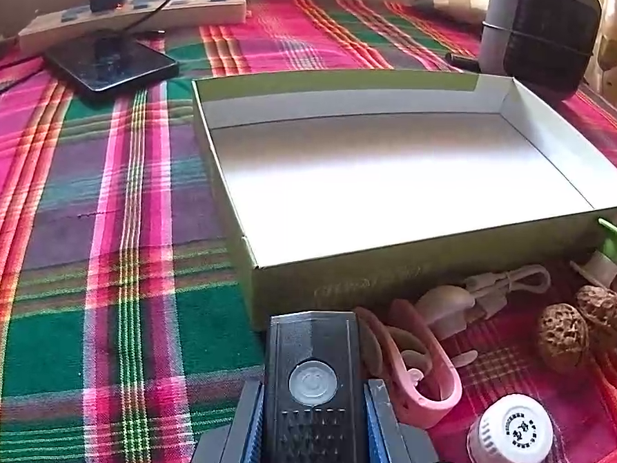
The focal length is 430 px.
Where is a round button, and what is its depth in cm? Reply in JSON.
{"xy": [314, 384], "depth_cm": 11.1}
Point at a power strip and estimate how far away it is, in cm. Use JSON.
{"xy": [210, 7], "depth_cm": 36.7}
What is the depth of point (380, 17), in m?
0.466
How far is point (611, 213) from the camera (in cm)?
18.9
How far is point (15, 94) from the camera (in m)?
0.270
